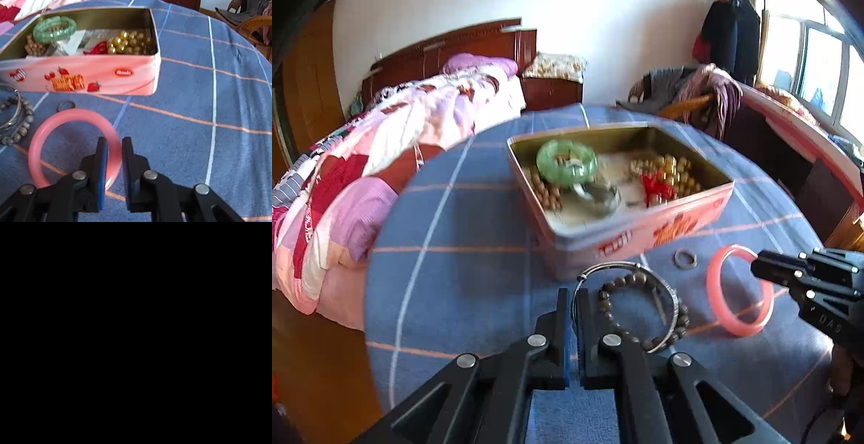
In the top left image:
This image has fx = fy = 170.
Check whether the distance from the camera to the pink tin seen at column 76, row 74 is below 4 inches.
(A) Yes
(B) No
B
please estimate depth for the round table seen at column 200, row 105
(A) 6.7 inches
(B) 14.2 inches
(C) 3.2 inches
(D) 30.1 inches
A
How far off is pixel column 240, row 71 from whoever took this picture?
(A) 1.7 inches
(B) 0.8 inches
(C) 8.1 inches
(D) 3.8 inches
C
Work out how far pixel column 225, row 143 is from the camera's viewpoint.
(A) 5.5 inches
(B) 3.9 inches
A
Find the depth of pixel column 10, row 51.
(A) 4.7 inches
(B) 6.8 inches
B
